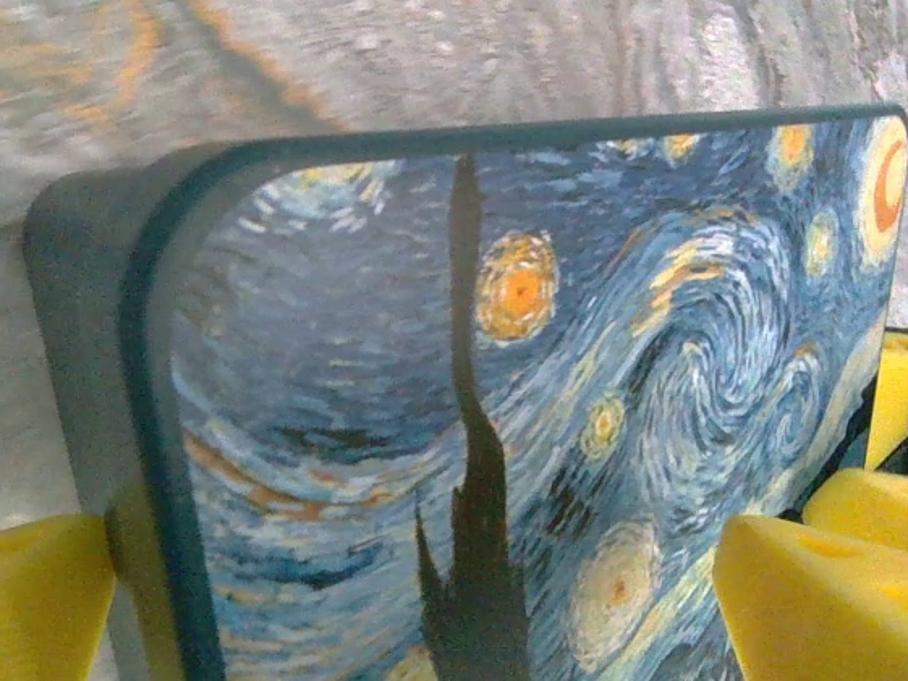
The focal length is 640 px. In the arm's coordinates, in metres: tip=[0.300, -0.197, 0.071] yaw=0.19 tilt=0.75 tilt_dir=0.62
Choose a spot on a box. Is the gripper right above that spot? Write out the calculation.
Box: pixel (528, 411)
Where the gripper would land: (415, 551)
Gap right in the picture ≈ 0.003 m
Gap up in the picture ≈ 0.025 m
Picture right, in the arm's axes = (cos(yaw), sin(yaw)) = (cos(0.19), sin(0.19)) = (0.982, 0.189)
Picture up, in the arm's axes = (-sin(yaw), cos(yaw)) = (-0.189, 0.982)
Move = gap right · picture right + gap up · picture up = 0.003 · (0.982, 0.189) + 0.025 · (-0.189, 0.982) = (-0.002, 0.025) m
Goal = tip + move = (0.300, -0.197) + (-0.002, 0.025) = (0.298, -0.172) m
Distance to move = √((-0.002)² + 0.025²) = 0.025 m
Lined up (within 0.02 m)? 0.025 ≥ 0.02, so no
